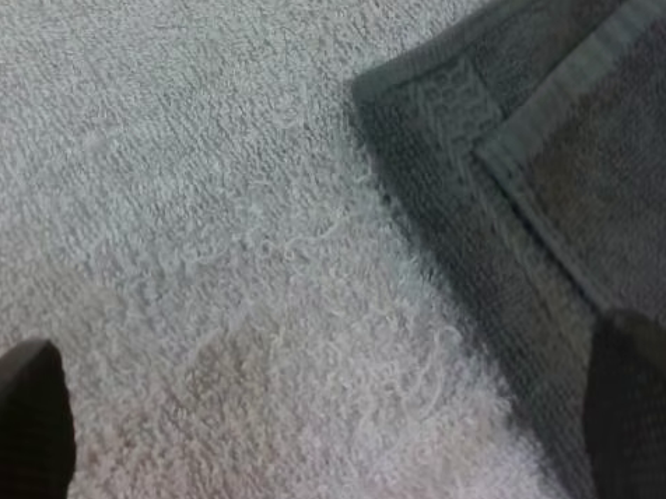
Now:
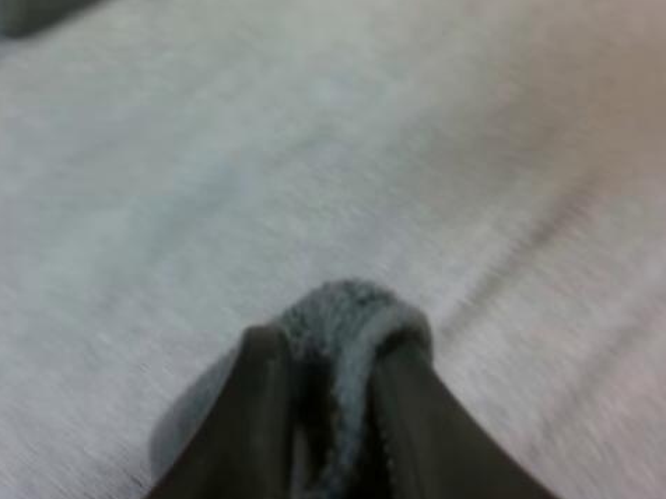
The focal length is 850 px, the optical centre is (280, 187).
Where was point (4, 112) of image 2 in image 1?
out of view
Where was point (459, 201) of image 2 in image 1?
out of view
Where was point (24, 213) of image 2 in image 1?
out of view
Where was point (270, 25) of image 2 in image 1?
out of view
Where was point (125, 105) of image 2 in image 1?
out of view
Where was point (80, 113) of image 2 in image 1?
out of view
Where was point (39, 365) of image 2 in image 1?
out of view
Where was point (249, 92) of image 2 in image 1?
out of view
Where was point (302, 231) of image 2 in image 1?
out of view
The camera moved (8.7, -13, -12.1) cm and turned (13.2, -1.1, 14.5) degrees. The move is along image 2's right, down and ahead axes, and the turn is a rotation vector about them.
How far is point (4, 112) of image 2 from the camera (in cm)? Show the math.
Same point in image 1: out of view, so can't triangulate
Depth ≈ 43.0 cm
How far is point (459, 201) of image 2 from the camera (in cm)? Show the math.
Same point in image 1: out of view, so can't triangulate
Depth ≈ 43.7 cm
